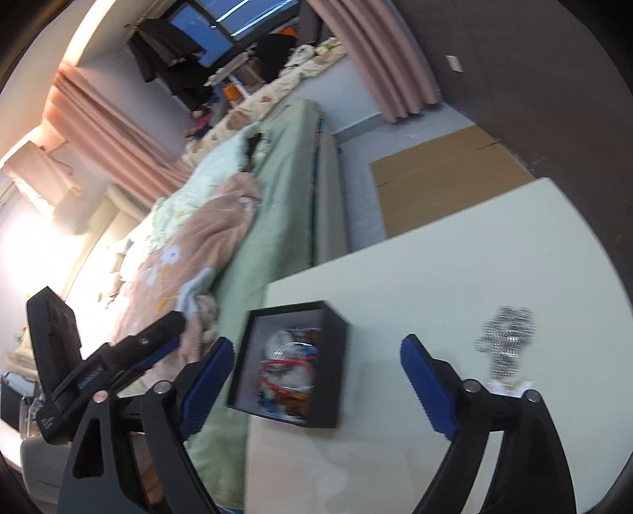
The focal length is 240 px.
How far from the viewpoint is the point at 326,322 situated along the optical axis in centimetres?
21.7

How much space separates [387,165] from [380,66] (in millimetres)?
644

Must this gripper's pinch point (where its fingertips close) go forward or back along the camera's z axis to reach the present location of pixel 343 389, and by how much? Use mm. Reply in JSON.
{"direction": "forward", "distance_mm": 94}

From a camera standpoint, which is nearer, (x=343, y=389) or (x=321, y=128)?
(x=343, y=389)

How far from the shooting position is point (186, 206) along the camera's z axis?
0.842 metres

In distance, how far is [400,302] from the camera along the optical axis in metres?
0.243

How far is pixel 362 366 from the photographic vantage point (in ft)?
0.748

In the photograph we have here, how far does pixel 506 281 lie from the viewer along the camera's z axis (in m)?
0.182

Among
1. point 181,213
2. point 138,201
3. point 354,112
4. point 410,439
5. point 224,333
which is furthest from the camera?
point 138,201

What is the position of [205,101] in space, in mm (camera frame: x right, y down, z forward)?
(-1049, -1594, 1704)

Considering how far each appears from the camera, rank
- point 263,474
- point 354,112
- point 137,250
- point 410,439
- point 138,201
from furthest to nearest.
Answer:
point 138,201
point 354,112
point 137,250
point 263,474
point 410,439

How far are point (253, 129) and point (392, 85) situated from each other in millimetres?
900

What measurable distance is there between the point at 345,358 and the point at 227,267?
36.2 centimetres

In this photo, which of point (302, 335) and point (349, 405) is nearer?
point (349, 405)

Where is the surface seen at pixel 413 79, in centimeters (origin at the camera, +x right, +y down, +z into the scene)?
(60.5, -118.9, 107.2)

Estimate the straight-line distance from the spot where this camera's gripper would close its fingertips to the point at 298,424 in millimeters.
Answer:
96

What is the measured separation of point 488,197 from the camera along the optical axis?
711 mm

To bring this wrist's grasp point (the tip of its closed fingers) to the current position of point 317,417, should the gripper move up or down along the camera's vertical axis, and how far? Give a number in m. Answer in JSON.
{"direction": "down", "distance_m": 0.085}

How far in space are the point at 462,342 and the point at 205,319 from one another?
0.395 metres

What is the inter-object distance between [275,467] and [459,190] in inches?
40.05

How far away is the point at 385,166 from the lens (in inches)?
45.68

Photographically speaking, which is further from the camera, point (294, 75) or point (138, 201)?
point (138, 201)

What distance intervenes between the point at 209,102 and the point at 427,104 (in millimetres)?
2103

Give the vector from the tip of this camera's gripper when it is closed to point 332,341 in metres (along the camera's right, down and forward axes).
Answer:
(0.014, 0.029, 0.091)

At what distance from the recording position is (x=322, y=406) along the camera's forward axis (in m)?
0.186

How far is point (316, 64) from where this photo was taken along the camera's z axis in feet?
3.700

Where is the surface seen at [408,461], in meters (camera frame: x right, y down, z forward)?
(0.078, 0.163, 0.148)
